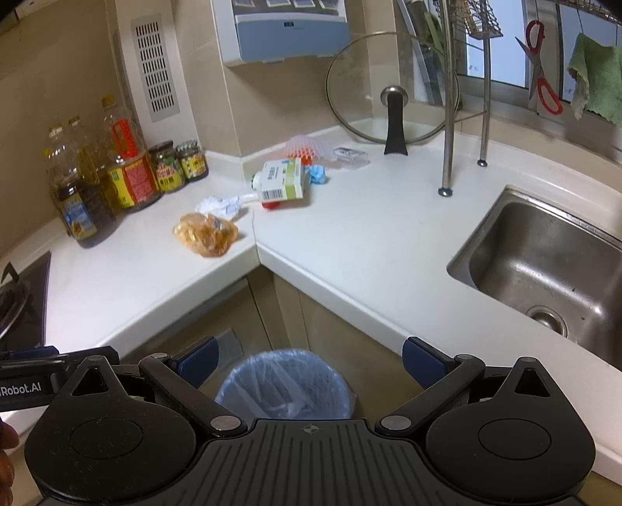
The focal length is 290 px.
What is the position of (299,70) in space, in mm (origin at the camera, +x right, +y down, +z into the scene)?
(-23, -460, 565)

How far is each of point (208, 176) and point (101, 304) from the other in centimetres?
45.3

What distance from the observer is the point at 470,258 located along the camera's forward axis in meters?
0.363

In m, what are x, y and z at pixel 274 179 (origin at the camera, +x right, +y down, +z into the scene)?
(-0.058, -0.149, 0.468)

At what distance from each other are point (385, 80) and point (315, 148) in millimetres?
373

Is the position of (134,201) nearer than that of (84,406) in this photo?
No

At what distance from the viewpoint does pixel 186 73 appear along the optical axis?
0.567m

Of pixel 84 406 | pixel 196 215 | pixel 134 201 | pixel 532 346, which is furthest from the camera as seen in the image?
pixel 134 201

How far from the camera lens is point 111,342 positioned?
0.305 meters

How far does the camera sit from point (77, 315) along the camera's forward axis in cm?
34.6

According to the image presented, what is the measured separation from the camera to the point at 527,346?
0.752 ft

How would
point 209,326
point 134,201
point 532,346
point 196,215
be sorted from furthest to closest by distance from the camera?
point 134,201
point 209,326
point 196,215
point 532,346

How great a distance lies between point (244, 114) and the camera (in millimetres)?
536

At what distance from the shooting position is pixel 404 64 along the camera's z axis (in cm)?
63.5

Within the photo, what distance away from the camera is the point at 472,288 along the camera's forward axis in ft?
0.994

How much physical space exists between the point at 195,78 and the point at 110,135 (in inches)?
9.49

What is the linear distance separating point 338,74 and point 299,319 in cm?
62.2

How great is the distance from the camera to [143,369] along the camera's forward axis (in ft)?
0.249

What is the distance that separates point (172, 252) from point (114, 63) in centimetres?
53.8

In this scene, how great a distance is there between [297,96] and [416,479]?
71.3 centimetres

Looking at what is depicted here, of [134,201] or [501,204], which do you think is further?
[134,201]

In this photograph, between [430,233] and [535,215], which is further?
[535,215]

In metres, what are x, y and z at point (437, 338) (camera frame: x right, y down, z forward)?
(0.125, 0.069, 0.259)
